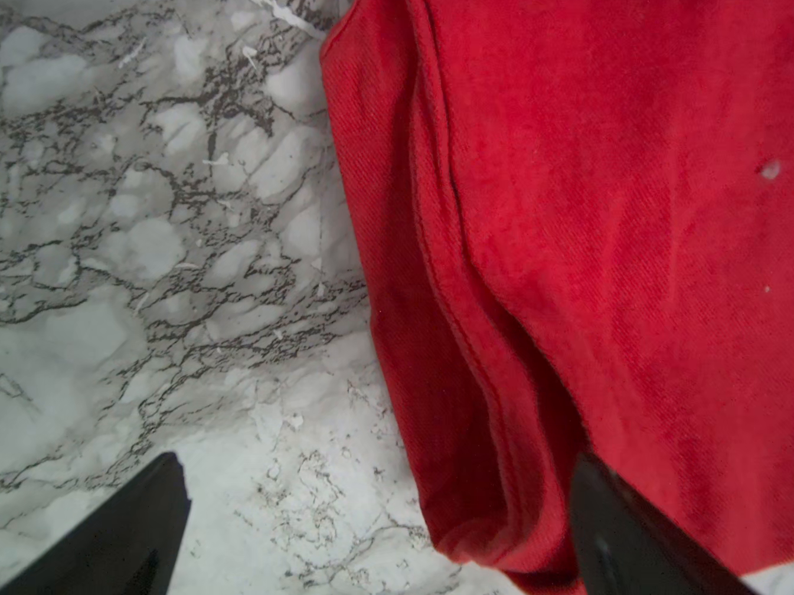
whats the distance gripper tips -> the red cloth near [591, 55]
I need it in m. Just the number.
0.136
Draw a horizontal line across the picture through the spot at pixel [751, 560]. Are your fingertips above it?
yes
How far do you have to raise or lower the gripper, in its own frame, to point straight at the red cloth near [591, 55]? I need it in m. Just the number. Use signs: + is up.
0.082
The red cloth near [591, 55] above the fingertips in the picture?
yes
